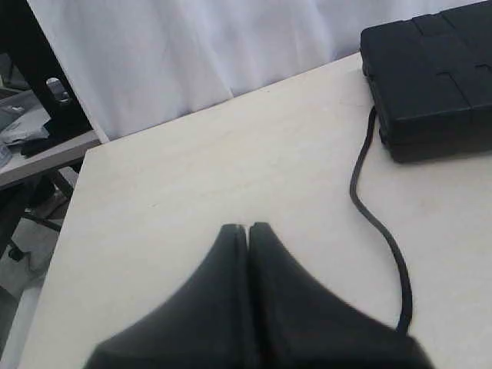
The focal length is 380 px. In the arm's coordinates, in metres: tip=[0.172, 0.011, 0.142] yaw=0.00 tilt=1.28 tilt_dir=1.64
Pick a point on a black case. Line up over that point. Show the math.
Black case: pixel (427, 65)
Going straight down, the gripper lands: below the image
Gap right in the image ≈ 0.183 m
Gap up in the image ≈ 0.341 m
Image right, in the arm's axes = (cos(yaw), sin(yaw)) = (cos(0.00), sin(0.00)) = (1.000, 0.000)
Image up, in the arm's axes = (-sin(yaw), cos(yaw)) = (0.000, 1.000)
Move = gap right * image right + gap up * image up = 0.183 * (1.000, 0.000) + 0.341 * (0.000, 1.000) = (0.183, 0.341) m
Target = tip + move = (0.172, 0.011) + (0.183, 0.341) = (0.355, 0.352) m
Length of the move = sqrt(0.183^2 + 0.341^2) = 0.387 m
Lined up before moving (within 0.02 m)? 0.387 >= 0.02, so no
